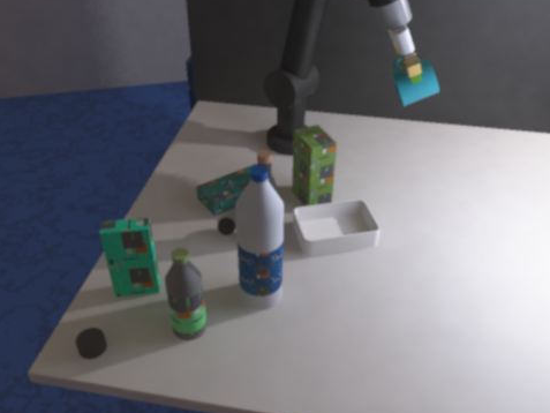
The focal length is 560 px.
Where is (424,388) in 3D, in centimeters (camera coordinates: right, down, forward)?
(26.5, 32.1, 99.0)

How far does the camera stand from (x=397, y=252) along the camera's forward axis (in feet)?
4.162

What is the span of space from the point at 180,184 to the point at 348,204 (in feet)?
1.467

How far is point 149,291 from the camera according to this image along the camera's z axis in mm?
1157

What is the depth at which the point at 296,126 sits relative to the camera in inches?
61.27

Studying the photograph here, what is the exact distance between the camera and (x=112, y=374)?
3.311ft

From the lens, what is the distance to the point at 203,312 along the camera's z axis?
1054mm

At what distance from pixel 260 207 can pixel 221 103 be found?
3.020 feet

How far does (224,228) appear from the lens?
1283mm

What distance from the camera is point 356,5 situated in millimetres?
1558

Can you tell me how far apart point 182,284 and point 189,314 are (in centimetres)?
7.4

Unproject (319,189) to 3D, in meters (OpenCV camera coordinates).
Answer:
(0.109, -0.040, 1.355)

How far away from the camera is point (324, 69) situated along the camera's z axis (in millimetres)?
1691

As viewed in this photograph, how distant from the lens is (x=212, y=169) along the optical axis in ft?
5.010

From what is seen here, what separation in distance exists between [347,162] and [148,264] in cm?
67.9

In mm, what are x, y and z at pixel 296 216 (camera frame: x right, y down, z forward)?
(52, 23, 1332)

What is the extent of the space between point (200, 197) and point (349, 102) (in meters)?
0.619
